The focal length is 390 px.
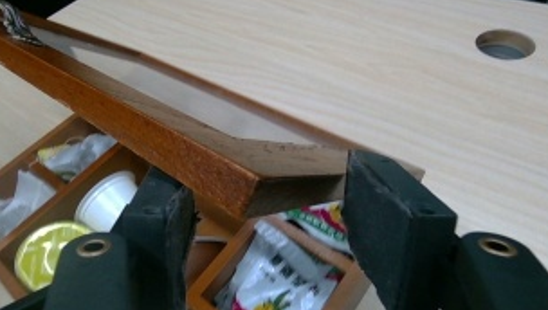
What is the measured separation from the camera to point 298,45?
429 millimetres

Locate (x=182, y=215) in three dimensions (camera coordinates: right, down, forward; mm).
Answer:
(-18, 12, 78)

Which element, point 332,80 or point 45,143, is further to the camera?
point 332,80

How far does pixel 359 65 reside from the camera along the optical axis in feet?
1.299

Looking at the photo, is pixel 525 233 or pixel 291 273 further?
pixel 525 233

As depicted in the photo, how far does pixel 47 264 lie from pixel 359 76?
307 mm

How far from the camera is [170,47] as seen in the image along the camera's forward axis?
453mm

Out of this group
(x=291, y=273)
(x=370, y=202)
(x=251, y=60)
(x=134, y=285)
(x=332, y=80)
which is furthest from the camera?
(x=251, y=60)

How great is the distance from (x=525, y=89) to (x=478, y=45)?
0.073 metres

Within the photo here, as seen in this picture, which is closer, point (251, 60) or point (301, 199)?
point (301, 199)

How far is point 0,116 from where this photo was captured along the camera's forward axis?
402 mm

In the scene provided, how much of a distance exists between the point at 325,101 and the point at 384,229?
295 mm

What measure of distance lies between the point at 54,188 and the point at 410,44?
1.161 feet

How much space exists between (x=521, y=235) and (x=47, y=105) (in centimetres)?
44.3

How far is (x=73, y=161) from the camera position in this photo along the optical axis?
0.911 feet

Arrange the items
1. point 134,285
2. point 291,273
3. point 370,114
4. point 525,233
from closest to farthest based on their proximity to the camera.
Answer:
point 134,285, point 291,273, point 525,233, point 370,114

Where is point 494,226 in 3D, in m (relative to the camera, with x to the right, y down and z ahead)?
(0.147, 0.048, 0.277)

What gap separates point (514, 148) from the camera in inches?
12.45

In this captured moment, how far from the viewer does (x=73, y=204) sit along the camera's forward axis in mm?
265

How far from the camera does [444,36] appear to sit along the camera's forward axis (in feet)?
1.354

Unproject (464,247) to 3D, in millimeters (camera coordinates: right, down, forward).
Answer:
(32, 16, 69)

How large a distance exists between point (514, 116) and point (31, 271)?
37.6 centimetres

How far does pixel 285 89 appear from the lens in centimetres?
38.4
